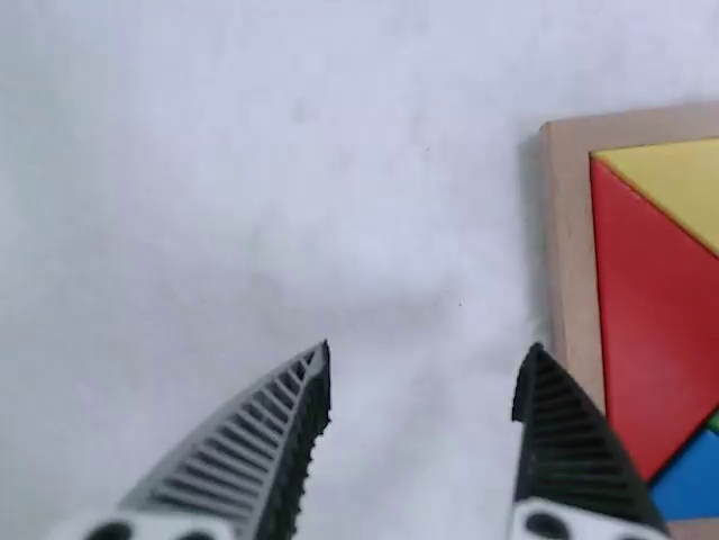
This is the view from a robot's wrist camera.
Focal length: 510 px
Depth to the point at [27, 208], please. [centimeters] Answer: 15.0 cm
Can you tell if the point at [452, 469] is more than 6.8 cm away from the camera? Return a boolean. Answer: true
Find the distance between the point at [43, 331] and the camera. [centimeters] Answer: 15.3 cm
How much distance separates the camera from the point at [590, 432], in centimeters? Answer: 9.8 cm
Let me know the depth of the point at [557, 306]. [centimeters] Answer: 13.6 cm
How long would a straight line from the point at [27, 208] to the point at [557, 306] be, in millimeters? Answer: 152 mm
